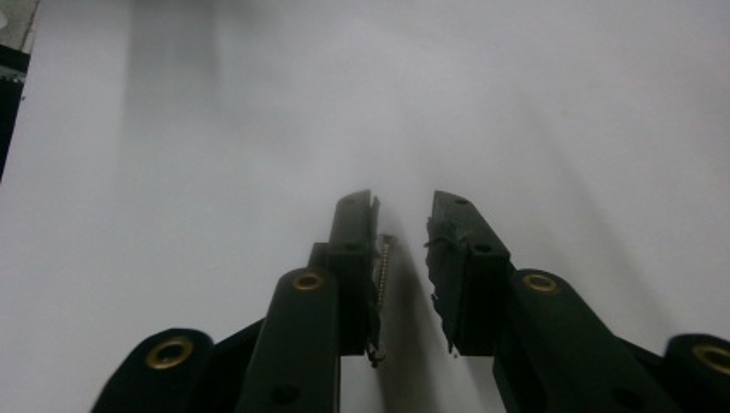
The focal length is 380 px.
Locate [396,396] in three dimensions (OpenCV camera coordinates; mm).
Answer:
(9, 52, 102)

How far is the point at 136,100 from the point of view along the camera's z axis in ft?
0.516

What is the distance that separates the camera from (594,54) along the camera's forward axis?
0.165 m

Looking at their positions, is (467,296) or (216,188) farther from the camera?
(216,188)

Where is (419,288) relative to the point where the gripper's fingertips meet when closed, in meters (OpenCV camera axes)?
(0.008, 0.019, 0.004)

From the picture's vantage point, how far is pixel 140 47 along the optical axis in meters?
0.173

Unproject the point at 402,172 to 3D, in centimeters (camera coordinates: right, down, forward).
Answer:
(1.4, -1.2, 13.7)

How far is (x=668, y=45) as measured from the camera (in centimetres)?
16.6

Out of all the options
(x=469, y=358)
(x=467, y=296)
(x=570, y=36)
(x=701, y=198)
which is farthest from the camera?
(x=570, y=36)

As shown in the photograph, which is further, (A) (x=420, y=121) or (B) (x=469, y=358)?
(A) (x=420, y=121)

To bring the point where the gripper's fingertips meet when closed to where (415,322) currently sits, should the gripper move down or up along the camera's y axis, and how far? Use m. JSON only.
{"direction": "down", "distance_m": 0.028}

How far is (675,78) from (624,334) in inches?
4.61

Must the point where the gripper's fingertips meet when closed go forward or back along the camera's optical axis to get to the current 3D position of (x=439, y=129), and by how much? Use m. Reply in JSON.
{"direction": "forward", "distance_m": 0.034}

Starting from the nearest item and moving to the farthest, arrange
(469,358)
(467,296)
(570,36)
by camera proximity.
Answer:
(467,296), (469,358), (570,36)

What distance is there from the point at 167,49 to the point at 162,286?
0.376 feet

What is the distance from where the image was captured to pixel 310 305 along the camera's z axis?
0.066m

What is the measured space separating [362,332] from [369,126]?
0.090 m

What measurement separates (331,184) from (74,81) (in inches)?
5.04

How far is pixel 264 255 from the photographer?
0.123 meters

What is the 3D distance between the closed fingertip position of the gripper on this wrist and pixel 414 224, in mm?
17

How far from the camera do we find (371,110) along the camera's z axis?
0.496 ft

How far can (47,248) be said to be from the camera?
12.6cm

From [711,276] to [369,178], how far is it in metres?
0.113

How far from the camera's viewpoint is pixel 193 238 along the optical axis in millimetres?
127

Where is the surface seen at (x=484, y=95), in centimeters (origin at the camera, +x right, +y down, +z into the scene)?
(5.0, -4.6, 15.4)

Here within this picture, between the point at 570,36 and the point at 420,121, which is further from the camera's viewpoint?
the point at 570,36

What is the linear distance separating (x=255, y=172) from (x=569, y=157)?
0.382 feet
